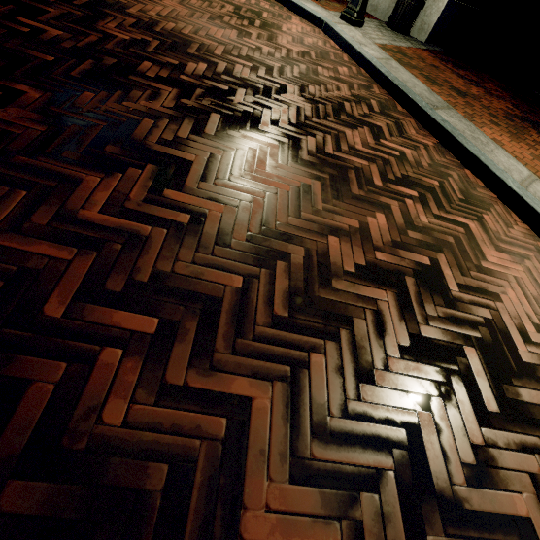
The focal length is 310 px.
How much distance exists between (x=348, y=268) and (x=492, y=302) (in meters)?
1.08

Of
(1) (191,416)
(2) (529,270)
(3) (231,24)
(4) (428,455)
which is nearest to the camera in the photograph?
(1) (191,416)

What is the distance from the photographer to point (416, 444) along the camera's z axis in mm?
1315

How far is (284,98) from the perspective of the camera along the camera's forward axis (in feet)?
10.7

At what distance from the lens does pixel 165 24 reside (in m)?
3.60

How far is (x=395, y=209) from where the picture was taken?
2.49 metres

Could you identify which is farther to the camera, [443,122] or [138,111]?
[443,122]

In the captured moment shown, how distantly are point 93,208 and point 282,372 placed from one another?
126 centimetres

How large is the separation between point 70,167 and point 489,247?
3.05 meters

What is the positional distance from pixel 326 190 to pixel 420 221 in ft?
2.64

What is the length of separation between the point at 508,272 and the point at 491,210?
3.03ft

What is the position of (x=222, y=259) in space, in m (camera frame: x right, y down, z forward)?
(-0.25, -0.05, 1.64)

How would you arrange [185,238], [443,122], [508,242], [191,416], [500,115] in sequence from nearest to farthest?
[191,416]
[185,238]
[508,242]
[443,122]
[500,115]

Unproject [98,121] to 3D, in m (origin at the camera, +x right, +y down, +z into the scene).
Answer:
(-1.14, -0.98, 2.08)

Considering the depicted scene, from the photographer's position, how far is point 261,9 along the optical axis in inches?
215

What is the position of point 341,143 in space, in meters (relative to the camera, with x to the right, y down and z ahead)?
(0.68, -1.20, 2.98)

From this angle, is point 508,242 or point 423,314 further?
point 508,242

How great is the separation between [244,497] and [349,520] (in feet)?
1.26

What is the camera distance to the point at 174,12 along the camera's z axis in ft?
13.0

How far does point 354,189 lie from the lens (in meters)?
2.50

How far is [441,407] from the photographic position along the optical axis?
1.46 meters

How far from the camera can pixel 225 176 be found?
2.12 m

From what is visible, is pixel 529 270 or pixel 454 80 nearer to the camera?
pixel 529 270
